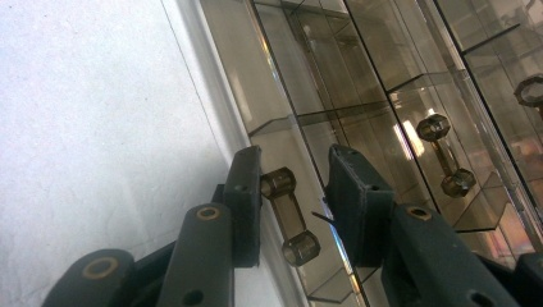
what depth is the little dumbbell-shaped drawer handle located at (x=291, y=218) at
9.2 cm
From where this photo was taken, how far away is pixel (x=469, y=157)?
11.4 cm
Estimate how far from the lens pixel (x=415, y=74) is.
12.2 cm
